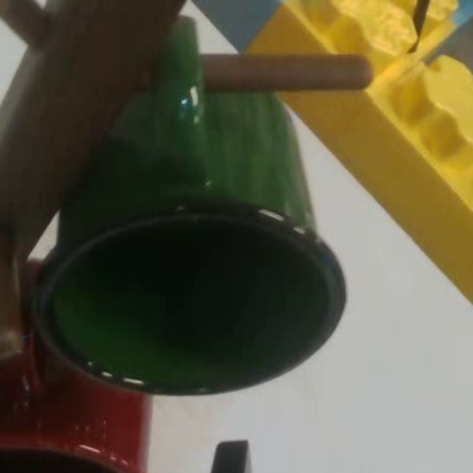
**Question:** How far is the red mug at (x=30, y=468) located from the green mug at (x=188, y=280)?
**Answer:** They're about 0.157 m apart.

**Question:** To grasp the green mug at (x=188, y=280), what opening width is needed?
**Answer:** roughly 0.085 m

**Question:** What distance separates the green mug at (x=188, y=280) from the camera?
**Answer:** Roughly 0.288 m.

**Question:** What depth would a depth sensor at the camera report for the red mug at (x=30, y=468)?
**Answer:** It's 0.393 m away.

